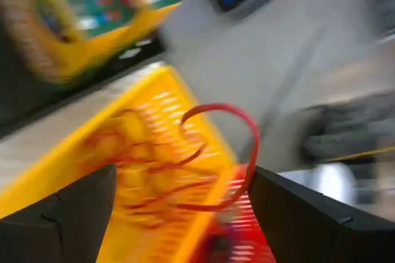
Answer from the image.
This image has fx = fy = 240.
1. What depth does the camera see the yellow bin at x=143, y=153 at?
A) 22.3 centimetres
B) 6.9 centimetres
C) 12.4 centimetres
A)
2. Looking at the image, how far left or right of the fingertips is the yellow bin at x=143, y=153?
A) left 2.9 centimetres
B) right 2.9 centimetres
A)
